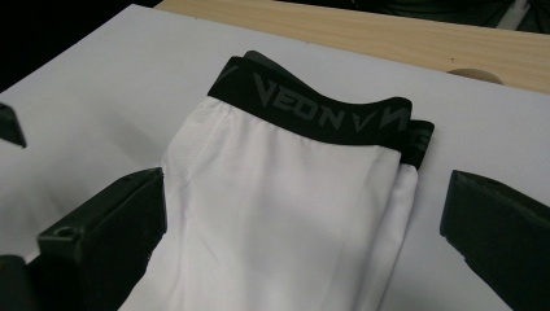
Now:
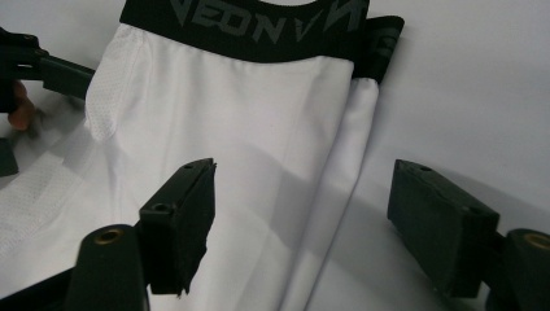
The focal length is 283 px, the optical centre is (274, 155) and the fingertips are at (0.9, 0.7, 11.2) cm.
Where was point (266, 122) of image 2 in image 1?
[328, 189]
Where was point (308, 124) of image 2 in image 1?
[366, 196]
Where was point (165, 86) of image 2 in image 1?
[243, 150]
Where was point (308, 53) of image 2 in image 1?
[367, 142]
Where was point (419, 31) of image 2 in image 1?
[444, 133]
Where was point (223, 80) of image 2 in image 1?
[294, 152]
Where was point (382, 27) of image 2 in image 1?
[418, 128]
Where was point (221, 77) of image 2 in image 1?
[292, 149]
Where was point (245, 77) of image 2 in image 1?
[312, 151]
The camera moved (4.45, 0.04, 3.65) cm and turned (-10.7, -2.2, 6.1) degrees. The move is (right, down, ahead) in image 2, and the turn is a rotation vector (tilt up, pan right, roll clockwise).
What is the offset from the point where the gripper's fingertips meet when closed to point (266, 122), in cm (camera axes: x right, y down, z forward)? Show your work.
Same point in image 1: (328, 189)
Lens distortion: small
With the camera's turn undone = (328, 189) rotated by (10.7, 2.2, -6.1) degrees = (340, 130)
Parallax in x = 340 - 266 = 74 px
Pixels from centre = 340 - 274 = 66 px
Depth = (focal length · move right - pixels from centre · move ahead) / parallax = (283 · 4.45 - 66 · 3.65) / 74 = (1259.35 - 240.9) / 74 = 1018.45 / 74 = 13.8 cm
Right of the camera = (x - centre x) · depth / focal length = (266 - 274) · 13.8 / 283 = -0.4 cm
Down from the camera = (y - centre y) · depth / focal length = (122 - 155) · 13.8 / 283 = -1.6 cm
From the fingertips = (right, down, depth) - fingertips = (-0.4, -1.6, 13.8) - (0.9, 0.7, 11.2) = (-1.3, -2.3, 2.6) cm
Between the fingers? no
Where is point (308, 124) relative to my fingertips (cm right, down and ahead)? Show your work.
Same point in image 1: (366, 196)
Lens distortion: small
With the camera's turn undone = (366, 196) rotated by (10.7, 2.2, -6.1) degrees = (379, 132)
Parallax in x = 379 - 308 = 71 px
Pixels from centre = 379 - 274 = 105 px
Depth = (focal length · move right - pixels from centre · move ahead) / parallax = (283 · 4.45 - 105 · 3.65) / 71 = (1259.35 - 383.25) / 71 = 876.1 / 71 = 12.3 cm
Right of the camera = (x - centre x) · depth / focal length = (308 - 274) · 12.3 / 283 = 1.5 cm
Down from the camera = (y - centre y) · depth / focal length = (124 - 155) · 12.3 / 283 = -1.3 cm
From the fingertips = (right, down, depth) - fingertips = (1.5, -1.3, 12.3) - (0.9, 0.7, 11.2) = (0.6, -2.0, 1.1) cm
Between the fingers? no
